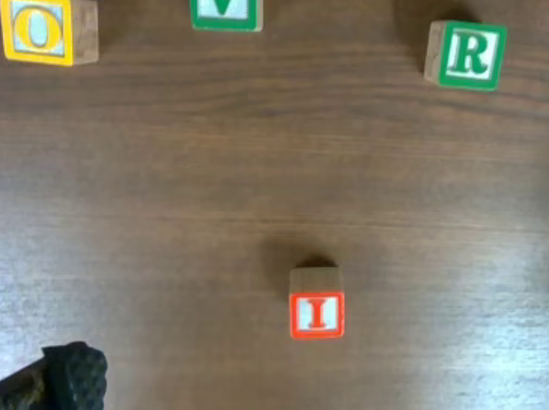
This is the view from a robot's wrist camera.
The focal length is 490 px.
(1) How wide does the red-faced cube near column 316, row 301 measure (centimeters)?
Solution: 3.0 centimeters, roughly.
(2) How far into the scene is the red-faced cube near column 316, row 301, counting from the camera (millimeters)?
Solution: About 273 millimeters from the camera.
